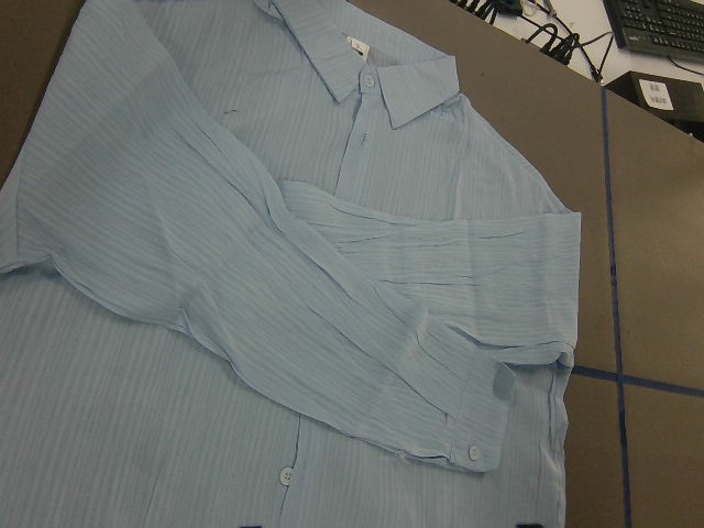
Need to know the nearer one: the spot at 120,307 or the spot at 451,352. Answer: Weighing the spot at 120,307 against the spot at 451,352 for camera distance, the nearer is the spot at 120,307.
What is the depth value of the spot at 321,449? Answer: In camera coordinates, the spot at 321,449 has a depth of 399mm.
The spot at 387,295 vs the spot at 191,427: is the first one farther from the camera? Answer: Yes
Who's closer to the camera, the spot at 582,479 or the spot at 132,78? Answer: Of the spot at 582,479 and the spot at 132,78, the shallower in depth is the spot at 132,78.
Length of the straight line joining the spot at 132,78 and the spot at 191,427? Answer: A string stretched from the spot at 132,78 to the spot at 191,427 would measure 268mm.
